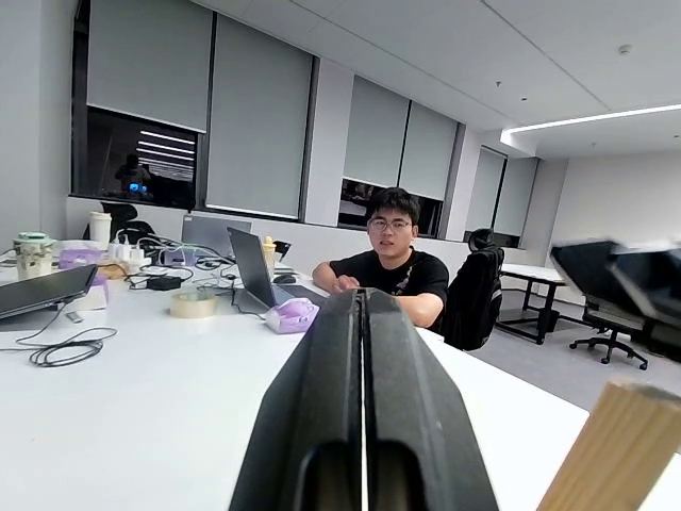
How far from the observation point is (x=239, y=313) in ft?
3.017

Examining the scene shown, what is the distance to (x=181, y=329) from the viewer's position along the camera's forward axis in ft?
2.464

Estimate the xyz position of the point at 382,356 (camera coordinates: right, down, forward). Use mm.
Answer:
(6, 17, 67)

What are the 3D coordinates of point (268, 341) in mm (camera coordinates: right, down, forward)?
(-196, 151, 752)

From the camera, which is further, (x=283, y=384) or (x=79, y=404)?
(x=79, y=404)

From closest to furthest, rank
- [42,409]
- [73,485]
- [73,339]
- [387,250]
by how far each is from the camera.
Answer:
[73,485] < [42,409] < [73,339] < [387,250]

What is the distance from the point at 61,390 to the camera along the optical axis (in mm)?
473

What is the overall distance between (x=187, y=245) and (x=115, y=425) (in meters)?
1.189

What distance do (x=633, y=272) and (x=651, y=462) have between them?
10.8 centimetres

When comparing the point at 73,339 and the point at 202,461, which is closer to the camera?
the point at 202,461

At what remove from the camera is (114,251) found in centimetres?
124.6

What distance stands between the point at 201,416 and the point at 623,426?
471 mm

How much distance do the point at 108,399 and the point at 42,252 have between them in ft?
2.247

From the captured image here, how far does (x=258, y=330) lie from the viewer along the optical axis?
2.642 feet

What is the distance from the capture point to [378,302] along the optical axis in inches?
3.38

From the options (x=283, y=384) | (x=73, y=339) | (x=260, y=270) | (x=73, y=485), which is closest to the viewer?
(x=283, y=384)

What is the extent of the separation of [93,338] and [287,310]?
396 millimetres

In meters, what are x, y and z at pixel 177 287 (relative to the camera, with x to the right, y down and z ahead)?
(-0.590, 0.038, 1.087)

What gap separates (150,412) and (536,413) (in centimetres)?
63.3

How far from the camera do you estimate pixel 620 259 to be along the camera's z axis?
0.533 feet

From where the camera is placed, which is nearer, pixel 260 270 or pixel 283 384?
pixel 283 384

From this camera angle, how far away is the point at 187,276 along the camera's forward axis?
4.062 ft

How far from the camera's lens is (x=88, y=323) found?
2.371ft
